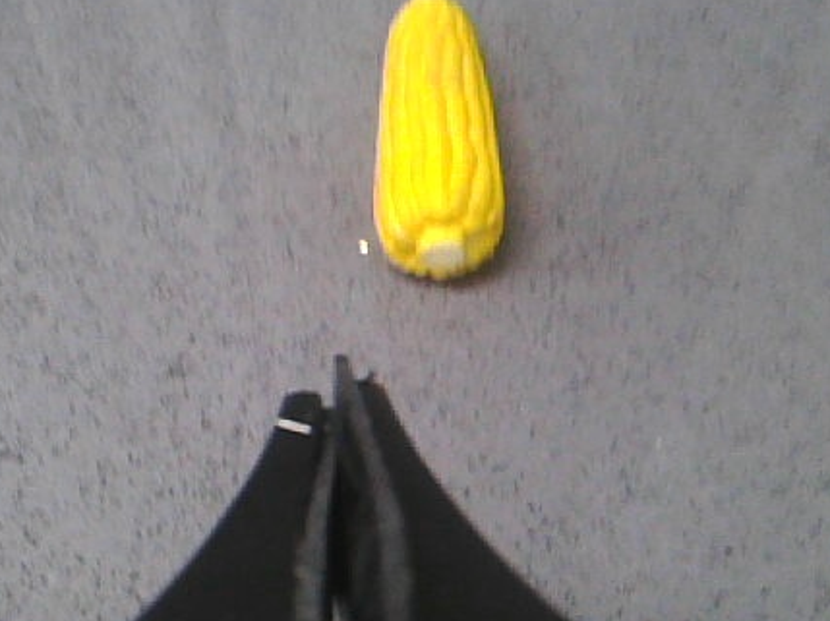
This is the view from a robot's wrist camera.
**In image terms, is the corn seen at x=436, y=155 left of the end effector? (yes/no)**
no

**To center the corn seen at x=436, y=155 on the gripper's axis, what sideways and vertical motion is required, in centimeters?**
Shift 3.9 cm right and 4.0 cm down.

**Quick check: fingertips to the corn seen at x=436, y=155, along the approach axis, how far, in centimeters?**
24.8 cm in the pointing direction.

